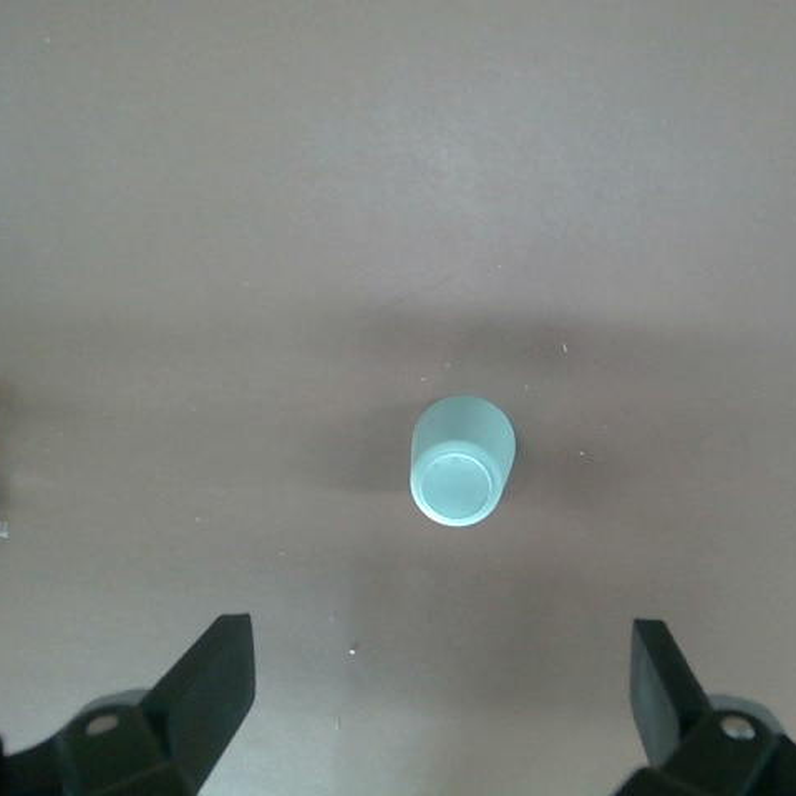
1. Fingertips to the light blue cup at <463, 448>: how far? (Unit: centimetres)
23.0 centimetres
